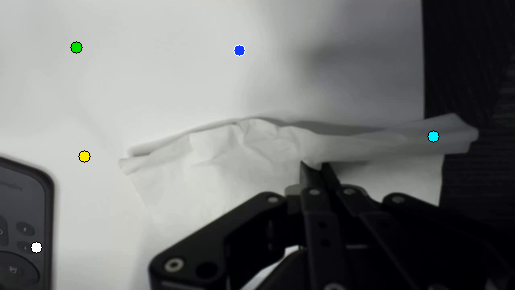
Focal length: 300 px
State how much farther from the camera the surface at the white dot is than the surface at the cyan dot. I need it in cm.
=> 6.2cm
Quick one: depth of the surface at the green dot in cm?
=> 15.4cm
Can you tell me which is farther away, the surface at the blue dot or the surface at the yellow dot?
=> the surface at the yellow dot
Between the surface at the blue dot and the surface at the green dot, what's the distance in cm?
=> 8.6cm
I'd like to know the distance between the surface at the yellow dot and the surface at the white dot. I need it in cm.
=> 9.0cm
